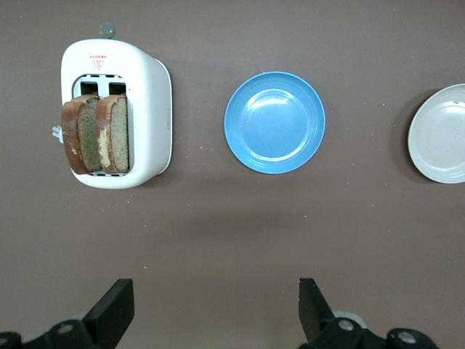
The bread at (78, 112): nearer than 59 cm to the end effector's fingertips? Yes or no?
yes
